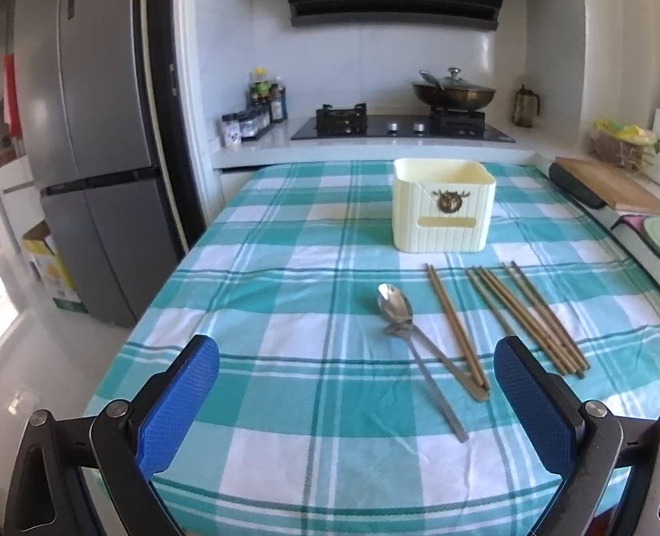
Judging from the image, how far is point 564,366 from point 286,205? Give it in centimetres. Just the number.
61.9

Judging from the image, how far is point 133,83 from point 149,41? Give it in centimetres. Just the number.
14.7

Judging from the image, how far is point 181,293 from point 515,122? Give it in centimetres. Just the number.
143.9

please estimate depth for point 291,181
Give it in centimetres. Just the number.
84.6

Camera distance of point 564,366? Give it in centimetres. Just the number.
30.5

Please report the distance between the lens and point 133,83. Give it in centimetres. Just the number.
76.7

